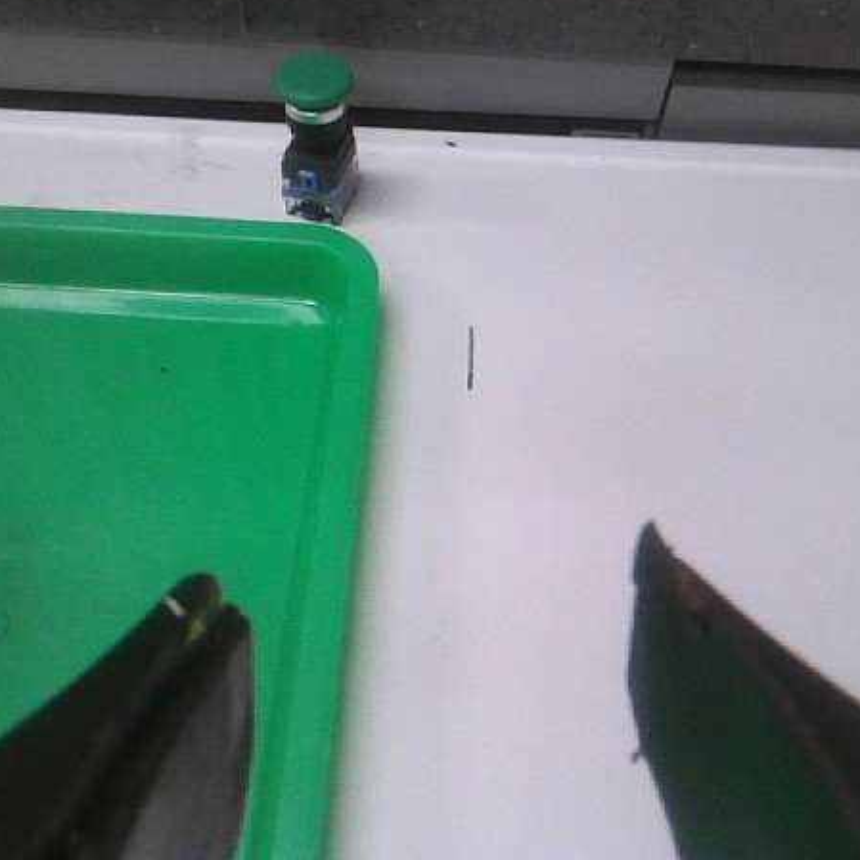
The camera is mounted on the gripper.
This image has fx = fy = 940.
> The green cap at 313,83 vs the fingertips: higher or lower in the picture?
higher
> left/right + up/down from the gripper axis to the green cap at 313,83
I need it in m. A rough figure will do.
left: 0.05 and up: 0.05
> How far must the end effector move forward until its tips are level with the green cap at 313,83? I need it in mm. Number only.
359
